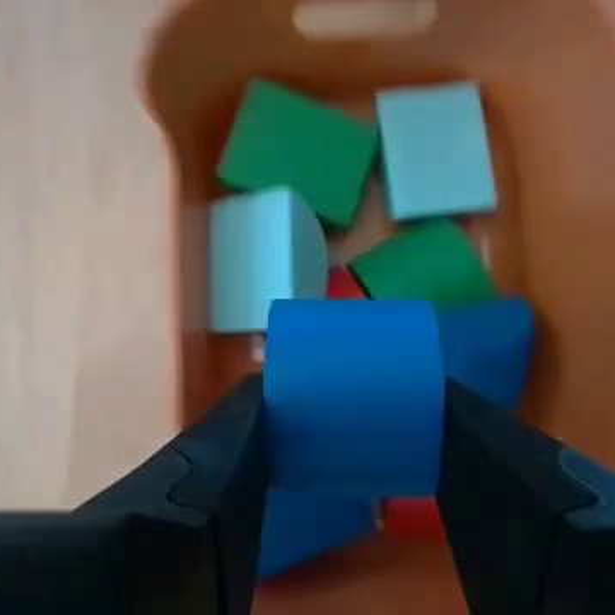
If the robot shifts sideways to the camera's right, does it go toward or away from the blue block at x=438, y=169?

toward

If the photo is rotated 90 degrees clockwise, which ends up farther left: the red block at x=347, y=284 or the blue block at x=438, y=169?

the red block

